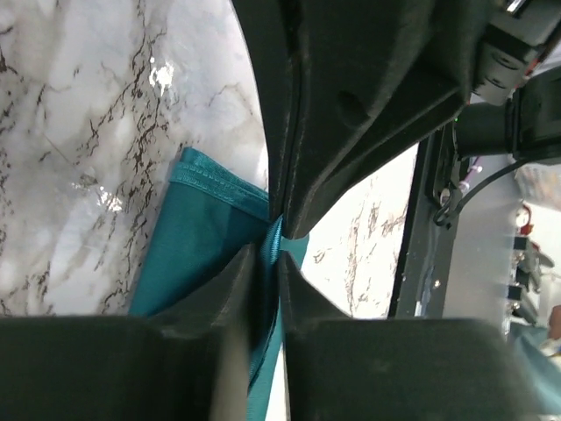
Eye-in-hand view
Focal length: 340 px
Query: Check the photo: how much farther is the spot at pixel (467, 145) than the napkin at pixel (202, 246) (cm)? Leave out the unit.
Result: 23.8
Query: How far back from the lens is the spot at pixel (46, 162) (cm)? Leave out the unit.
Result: 11.9
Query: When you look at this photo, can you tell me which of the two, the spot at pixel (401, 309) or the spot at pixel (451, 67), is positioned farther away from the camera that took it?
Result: spot at pixel (401, 309)
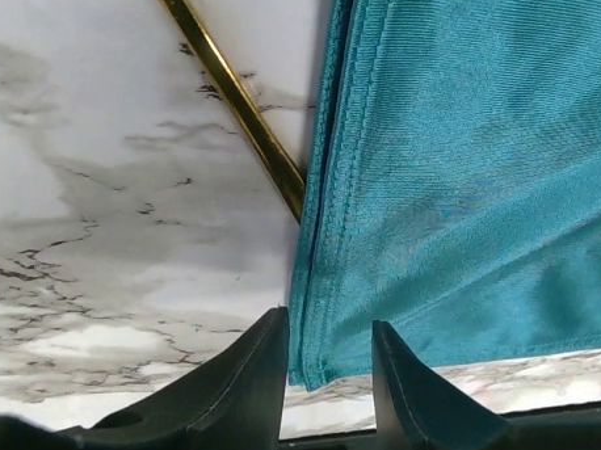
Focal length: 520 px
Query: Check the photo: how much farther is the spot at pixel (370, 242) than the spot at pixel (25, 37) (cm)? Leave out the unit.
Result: 5.2
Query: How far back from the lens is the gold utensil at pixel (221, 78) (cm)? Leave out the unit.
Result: 11.0
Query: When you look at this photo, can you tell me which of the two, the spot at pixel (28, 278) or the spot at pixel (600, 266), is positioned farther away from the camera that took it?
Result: spot at pixel (600, 266)
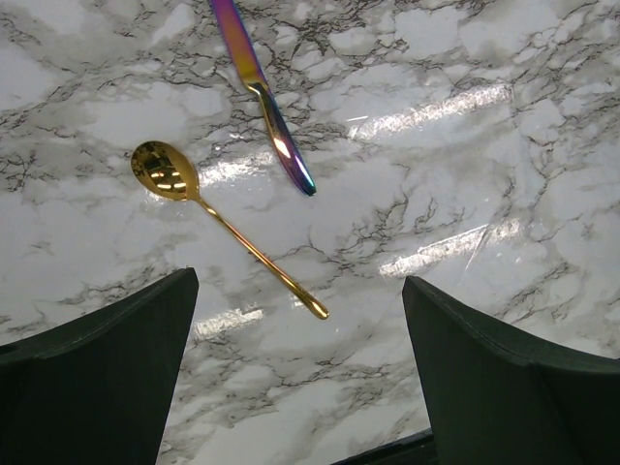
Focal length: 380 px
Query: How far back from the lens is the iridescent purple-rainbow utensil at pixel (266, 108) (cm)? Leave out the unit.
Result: 31.3
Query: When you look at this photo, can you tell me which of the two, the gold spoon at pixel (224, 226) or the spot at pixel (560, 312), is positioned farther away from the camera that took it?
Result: spot at pixel (560, 312)
